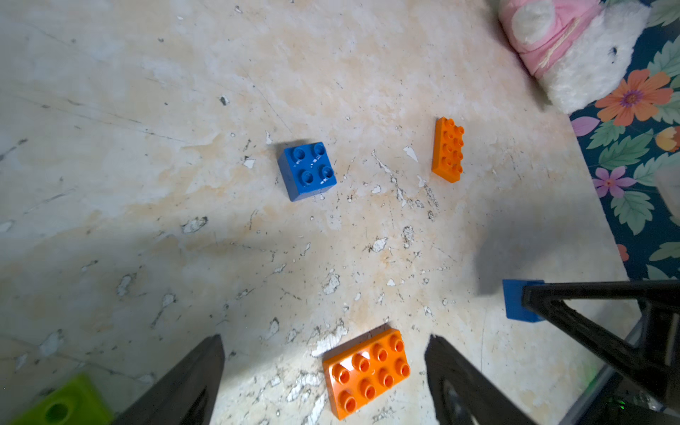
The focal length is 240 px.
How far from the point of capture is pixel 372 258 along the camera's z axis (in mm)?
198

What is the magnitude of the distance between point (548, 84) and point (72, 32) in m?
0.58

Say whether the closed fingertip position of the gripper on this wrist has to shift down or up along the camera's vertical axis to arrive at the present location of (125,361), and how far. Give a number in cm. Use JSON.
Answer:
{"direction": "down", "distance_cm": 2.0}

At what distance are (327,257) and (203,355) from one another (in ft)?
0.37

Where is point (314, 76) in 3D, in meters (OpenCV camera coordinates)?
(-0.012, -0.114, 0.211)

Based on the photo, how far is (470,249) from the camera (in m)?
0.26

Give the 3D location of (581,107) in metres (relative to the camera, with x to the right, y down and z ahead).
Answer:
(0.403, -0.159, 0.376)

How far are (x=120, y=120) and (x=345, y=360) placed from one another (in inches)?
7.84

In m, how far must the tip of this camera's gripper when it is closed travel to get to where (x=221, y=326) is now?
0.08

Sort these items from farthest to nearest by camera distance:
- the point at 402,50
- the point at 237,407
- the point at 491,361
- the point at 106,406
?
the point at 402,50 > the point at 491,361 > the point at 237,407 > the point at 106,406

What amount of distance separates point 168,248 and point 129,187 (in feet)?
0.13

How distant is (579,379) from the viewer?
0.967 ft

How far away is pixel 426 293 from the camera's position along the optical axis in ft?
0.71

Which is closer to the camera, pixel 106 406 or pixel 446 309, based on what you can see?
pixel 106 406

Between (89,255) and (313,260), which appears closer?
(89,255)

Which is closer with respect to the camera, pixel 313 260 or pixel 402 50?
pixel 313 260

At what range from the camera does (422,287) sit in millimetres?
214

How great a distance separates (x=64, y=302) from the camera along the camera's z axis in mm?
115

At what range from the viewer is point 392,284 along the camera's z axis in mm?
201

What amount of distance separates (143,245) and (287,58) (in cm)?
17.2

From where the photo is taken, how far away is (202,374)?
2.79 inches

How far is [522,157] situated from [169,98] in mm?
440

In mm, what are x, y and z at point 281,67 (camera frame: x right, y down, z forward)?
(-39, -115, 198)

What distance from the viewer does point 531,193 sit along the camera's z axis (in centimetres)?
34.1

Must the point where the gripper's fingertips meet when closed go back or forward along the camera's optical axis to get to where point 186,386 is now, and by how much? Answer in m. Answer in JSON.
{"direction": "back", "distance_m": 0.032}

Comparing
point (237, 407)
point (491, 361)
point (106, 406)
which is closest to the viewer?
point (106, 406)

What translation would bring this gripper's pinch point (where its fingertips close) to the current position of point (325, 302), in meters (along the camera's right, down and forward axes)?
(-0.002, 0.010, 0.077)
